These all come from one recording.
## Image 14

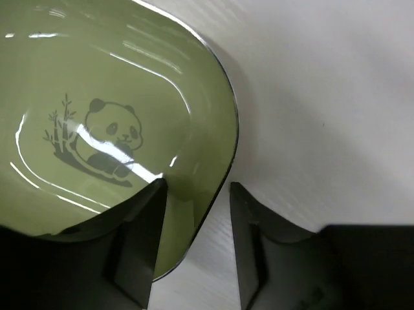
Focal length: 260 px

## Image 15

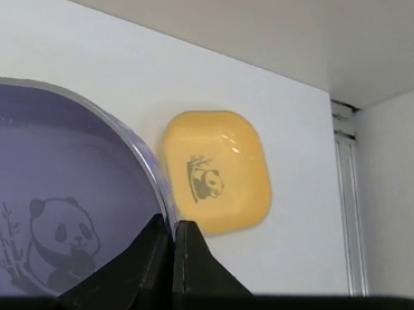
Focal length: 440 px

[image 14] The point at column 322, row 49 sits 0.124 m from the camera.
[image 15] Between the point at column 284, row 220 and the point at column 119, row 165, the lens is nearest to the point at column 119, row 165.
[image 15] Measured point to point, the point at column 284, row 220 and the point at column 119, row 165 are 0.462 m apart.
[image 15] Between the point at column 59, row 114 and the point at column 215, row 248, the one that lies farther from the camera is the point at column 215, row 248.
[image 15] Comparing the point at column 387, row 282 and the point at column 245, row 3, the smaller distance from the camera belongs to the point at column 245, row 3.
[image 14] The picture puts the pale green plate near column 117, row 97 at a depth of 0.138 m.
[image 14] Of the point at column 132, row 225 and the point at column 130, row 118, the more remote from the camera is the point at column 130, row 118.
